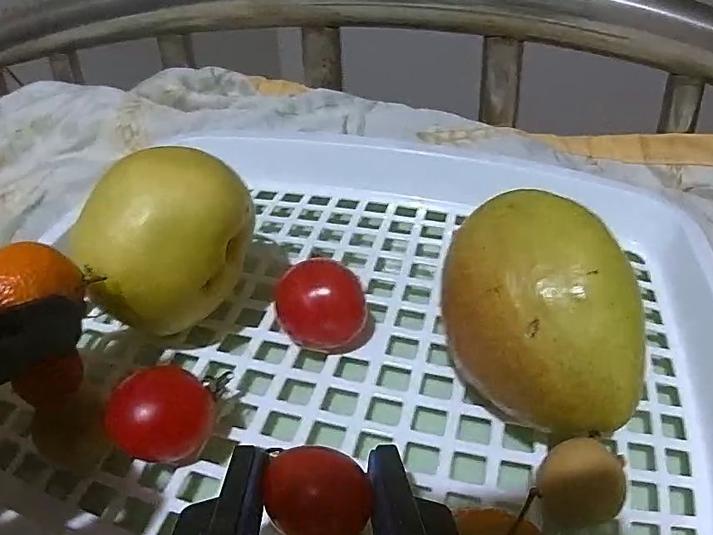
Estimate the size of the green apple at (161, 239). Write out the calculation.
True size ≈ 6.6 cm
Endpoints: (120, 319), (207, 154)
Apparent size = sqrt((207 - 120)^2 + (319 - 154)^2) = 187 px
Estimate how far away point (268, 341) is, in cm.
19.7
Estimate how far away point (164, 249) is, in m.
0.16
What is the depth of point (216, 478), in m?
0.15
